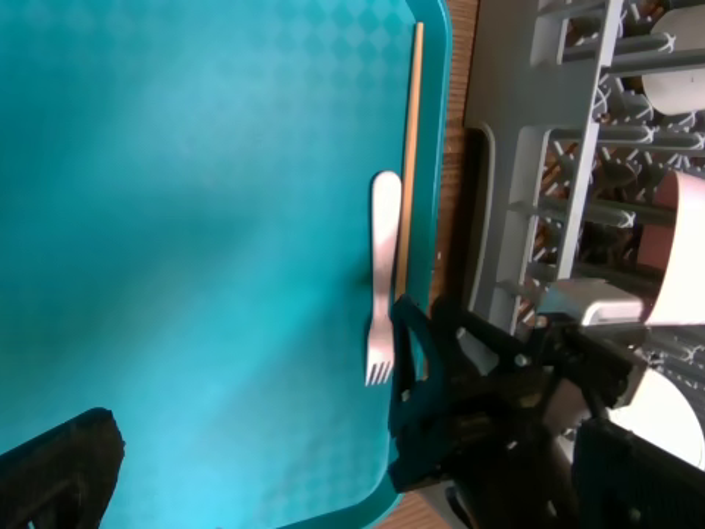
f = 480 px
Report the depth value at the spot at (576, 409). 19.9 cm from the camera.
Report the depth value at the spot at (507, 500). 20.6 cm from the camera.
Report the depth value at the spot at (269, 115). 28.4 cm from the camera.
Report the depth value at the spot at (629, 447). 7.9 cm from the camera.
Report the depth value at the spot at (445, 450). 21.3 cm from the camera.
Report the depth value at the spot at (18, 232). 24.7 cm from the camera.
